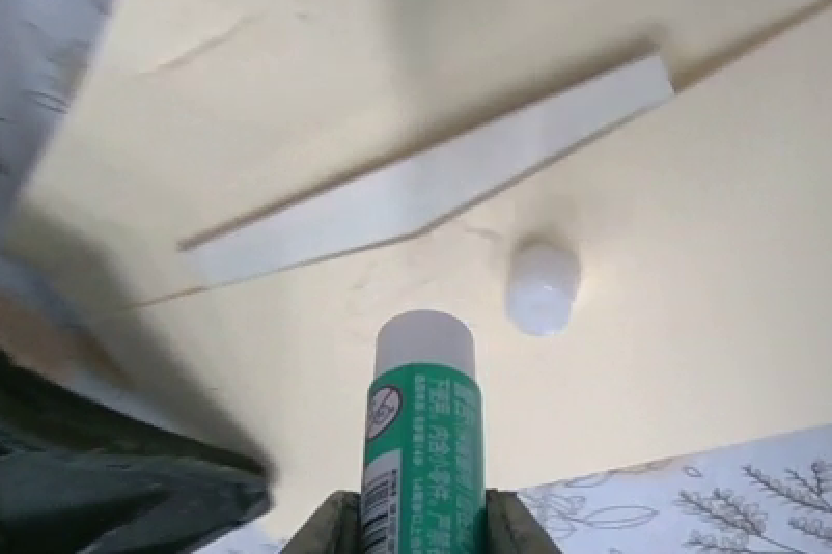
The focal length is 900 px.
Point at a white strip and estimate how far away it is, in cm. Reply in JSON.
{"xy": [397, 200], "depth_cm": 20.7}
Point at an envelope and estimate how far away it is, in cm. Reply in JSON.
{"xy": [355, 19], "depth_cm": 18.3}
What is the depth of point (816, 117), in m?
0.17
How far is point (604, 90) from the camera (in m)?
0.18
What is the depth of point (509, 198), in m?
0.20
